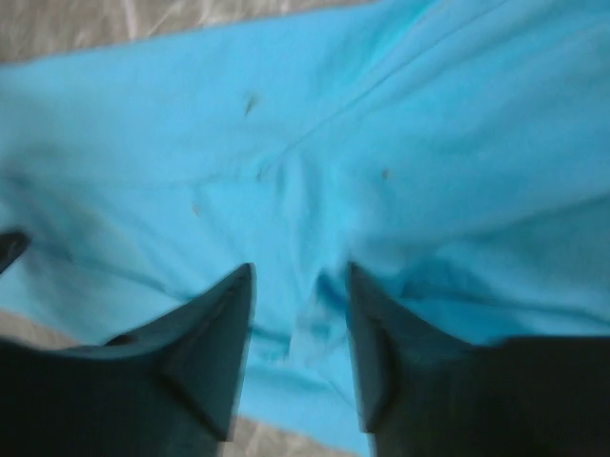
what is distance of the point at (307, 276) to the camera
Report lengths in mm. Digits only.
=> 217
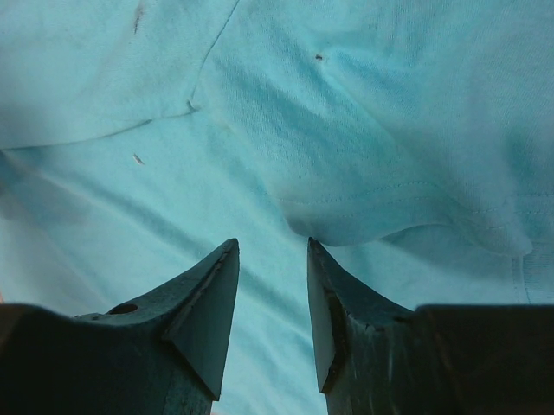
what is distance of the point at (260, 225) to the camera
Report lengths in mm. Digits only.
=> 182
